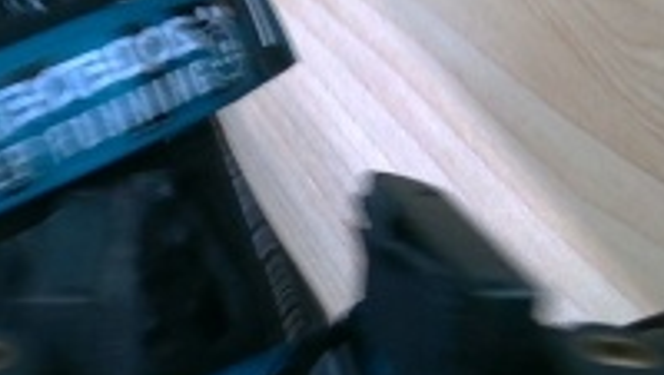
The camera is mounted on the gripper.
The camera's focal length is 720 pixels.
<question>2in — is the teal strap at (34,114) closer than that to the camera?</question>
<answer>No.</answer>
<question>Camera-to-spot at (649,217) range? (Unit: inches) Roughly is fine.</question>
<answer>From where the picture was taken, the spot at (649,217) is about 7in away.</answer>
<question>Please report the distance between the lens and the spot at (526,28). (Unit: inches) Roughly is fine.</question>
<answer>The distance from the camera to the spot at (526,28) is 8in.</answer>
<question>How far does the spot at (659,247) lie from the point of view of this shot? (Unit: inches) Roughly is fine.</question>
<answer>The camera is separated from the spot at (659,247) by 7in.</answer>
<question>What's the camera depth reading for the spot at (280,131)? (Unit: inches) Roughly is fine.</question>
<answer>The image puts the spot at (280,131) at a depth of 7in.</answer>
